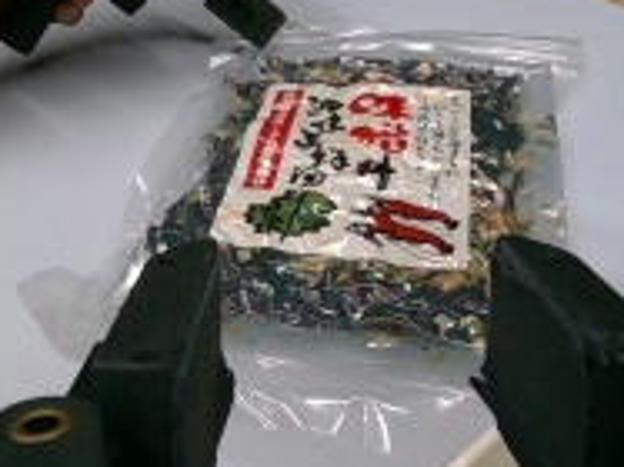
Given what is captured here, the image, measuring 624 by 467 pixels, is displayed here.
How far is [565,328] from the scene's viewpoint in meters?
0.079

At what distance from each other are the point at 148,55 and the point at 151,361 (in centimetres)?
38.0

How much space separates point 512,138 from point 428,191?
0.180 feet

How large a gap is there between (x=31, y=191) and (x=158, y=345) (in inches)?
11.38

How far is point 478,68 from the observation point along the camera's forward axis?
0.370 metres

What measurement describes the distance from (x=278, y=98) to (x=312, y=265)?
0.114m

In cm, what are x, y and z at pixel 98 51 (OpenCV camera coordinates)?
(-12.7, -10.8, 42.9)

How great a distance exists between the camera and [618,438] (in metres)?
0.073

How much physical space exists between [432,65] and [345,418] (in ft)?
0.672

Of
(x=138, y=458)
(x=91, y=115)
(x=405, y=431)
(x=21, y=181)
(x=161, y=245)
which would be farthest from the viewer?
(x=91, y=115)

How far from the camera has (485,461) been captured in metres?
0.174

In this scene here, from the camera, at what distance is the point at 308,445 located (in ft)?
0.771

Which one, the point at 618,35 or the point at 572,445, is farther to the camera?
the point at 618,35

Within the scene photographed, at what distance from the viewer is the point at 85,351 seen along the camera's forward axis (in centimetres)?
26.5

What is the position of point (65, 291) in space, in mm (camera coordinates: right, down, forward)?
(-99, 23, 288)

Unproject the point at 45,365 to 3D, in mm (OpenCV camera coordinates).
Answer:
(-98, 49, 264)

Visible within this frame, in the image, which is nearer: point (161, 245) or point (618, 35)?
point (161, 245)

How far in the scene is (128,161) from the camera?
35.1 centimetres

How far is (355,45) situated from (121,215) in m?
0.161

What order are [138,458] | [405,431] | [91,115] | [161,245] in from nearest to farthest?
[138,458], [405,431], [161,245], [91,115]

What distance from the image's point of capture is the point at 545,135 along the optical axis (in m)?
0.326

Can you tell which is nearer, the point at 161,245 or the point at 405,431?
the point at 405,431

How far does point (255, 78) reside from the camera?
37.7 centimetres
